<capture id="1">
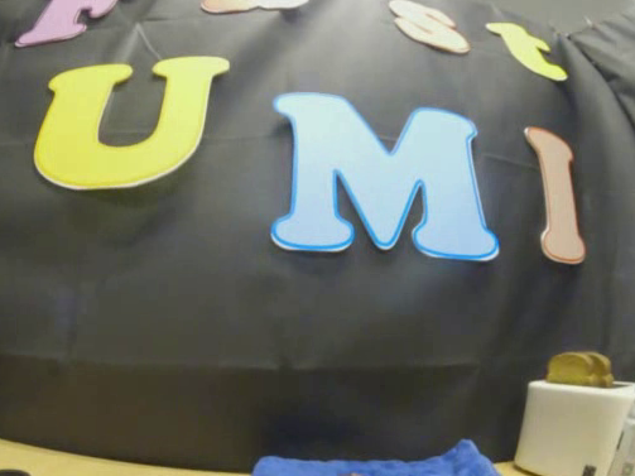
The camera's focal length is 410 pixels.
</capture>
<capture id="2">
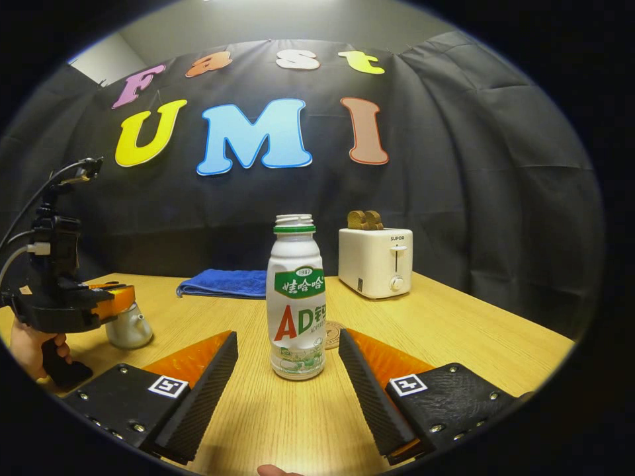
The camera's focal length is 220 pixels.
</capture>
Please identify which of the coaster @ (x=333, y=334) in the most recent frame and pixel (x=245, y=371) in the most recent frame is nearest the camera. pixel (x=245, y=371) in the most recent frame
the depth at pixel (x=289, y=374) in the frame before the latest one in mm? 548 mm
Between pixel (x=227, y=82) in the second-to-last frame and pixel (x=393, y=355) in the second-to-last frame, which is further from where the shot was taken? pixel (x=227, y=82) in the second-to-last frame
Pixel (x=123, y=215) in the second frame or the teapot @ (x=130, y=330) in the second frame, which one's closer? the teapot @ (x=130, y=330) in the second frame
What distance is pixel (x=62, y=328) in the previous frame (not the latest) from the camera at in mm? 497 mm
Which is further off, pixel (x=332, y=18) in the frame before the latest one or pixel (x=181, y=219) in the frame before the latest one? pixel (x=332, y=18) in the frame before the latest one
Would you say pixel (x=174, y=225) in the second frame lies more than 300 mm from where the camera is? yes
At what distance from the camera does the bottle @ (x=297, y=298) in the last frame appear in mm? 177 mm
